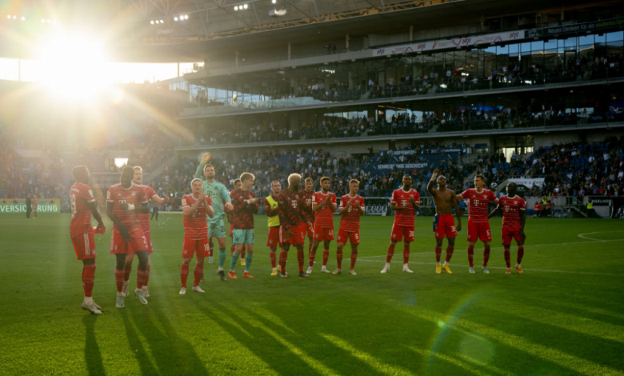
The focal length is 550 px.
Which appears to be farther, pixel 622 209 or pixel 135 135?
pixel 135 135

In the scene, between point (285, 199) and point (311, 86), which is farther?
point (311, 86)

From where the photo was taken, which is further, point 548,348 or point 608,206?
point 608,206

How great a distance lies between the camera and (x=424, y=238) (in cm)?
2281

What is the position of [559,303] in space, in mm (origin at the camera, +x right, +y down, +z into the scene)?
(4189, 1956, 9273)

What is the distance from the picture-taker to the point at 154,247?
1992 cm

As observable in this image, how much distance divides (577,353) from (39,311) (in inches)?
309

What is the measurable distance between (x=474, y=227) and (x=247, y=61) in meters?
58.5

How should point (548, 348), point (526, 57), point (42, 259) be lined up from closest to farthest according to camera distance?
point (548, 348)
point (42, 259)
point (526, 57)

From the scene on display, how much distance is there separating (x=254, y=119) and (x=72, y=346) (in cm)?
6207

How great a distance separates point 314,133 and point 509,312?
51.0 metres

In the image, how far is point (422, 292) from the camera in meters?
10.4

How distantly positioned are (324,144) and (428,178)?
1658 centimetres

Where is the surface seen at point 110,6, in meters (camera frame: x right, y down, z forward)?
(-20.82, -18.76, 56.50)

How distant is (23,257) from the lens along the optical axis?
1661 centimetres

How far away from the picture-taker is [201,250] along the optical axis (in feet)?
33.2

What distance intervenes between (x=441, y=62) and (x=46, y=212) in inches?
1560

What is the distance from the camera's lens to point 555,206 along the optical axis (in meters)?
39.1

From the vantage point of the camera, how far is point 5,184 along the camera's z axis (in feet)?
180

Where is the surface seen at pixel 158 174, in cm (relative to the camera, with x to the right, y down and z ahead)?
(-1863, -160, 6631)

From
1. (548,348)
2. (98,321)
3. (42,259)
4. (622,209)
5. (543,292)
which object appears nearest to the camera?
(548,348)

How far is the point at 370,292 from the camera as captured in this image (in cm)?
1045

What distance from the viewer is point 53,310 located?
8.88 m
